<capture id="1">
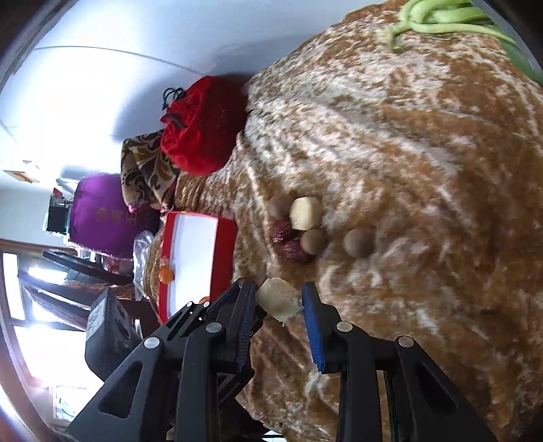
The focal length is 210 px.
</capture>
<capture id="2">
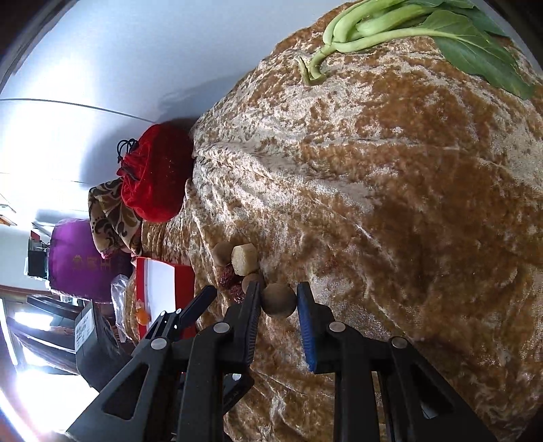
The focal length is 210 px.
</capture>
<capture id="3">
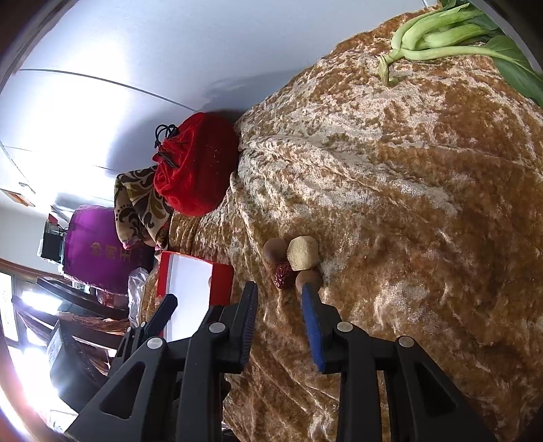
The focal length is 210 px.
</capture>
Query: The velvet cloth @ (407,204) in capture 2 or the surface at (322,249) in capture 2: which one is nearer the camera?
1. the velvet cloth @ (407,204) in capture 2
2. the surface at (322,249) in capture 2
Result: 1
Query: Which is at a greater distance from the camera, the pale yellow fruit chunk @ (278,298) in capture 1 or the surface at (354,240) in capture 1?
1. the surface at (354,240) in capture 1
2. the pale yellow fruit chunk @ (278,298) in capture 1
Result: 1
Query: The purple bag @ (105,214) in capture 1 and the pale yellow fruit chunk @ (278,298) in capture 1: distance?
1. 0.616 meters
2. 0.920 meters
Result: 1
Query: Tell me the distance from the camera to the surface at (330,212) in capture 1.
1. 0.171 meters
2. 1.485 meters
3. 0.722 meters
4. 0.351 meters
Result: 1
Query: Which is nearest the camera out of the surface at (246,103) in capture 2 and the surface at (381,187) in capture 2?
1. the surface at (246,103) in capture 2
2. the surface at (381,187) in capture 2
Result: 2
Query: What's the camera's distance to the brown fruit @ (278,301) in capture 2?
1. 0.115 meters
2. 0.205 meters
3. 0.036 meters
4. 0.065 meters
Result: 1
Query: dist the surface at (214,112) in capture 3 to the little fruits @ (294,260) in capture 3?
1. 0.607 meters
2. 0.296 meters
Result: 2
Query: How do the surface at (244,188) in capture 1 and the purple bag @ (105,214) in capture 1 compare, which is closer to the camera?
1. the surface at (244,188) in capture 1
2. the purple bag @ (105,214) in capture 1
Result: 1
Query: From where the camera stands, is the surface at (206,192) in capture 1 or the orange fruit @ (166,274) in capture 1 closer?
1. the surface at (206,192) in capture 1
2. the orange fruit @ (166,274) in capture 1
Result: 1
